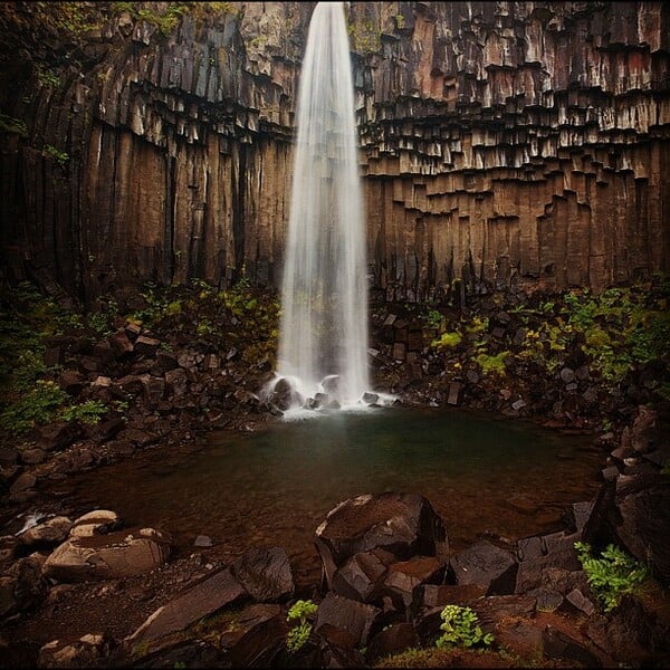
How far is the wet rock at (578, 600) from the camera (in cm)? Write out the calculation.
Edge pixels: (569, 592), (593, 614)
Physical size ≈ 29.0 cm
Size in pixels = √((593 − 569)² + (614 − 592)²) = 33 px
Focal length ≈ 420 px
Depth = focal length × physical size ÷ size in pixels = 420 × 29.0 ÷ 33 = 369.1 cm
